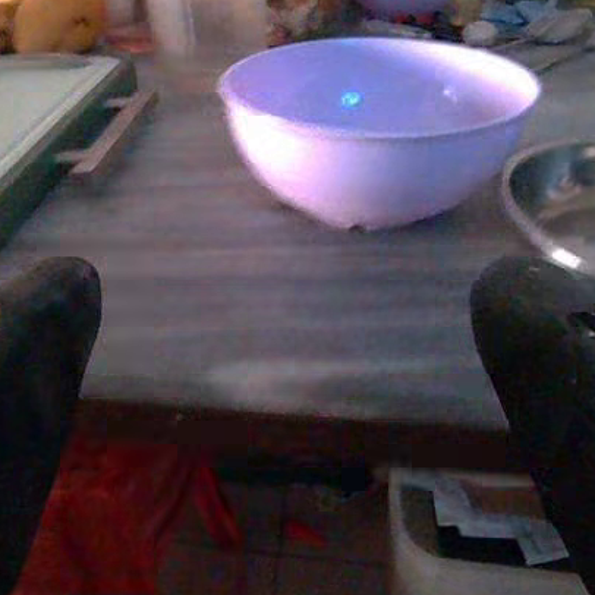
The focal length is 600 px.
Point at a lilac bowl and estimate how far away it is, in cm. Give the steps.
Position in the image: (389, 160)
Edge pixels: (232, 133), (520, 133)
Apparent size = 520 - 232 = 288 px
True size ≈ 11.3 cm
Distance from the camera = focal length × true size / apparent size = 600 × 11.3 / 288 = 23.5 cm
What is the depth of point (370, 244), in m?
0.26
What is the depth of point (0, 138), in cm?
34.7
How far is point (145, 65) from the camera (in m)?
0.50
